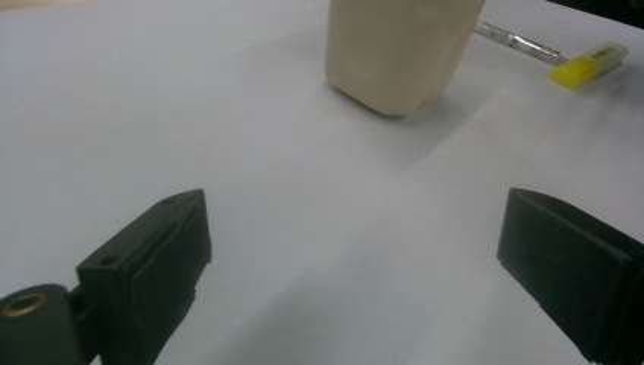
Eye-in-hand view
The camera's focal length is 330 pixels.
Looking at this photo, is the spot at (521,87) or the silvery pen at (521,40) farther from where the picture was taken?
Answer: silvery pen at (521,40)
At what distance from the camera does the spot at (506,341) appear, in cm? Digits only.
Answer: 13.9
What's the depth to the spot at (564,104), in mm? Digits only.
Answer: 281
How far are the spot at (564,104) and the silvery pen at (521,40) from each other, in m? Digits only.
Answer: 0.103
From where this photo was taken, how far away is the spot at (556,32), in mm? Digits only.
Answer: 393
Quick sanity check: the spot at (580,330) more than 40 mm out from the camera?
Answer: yes
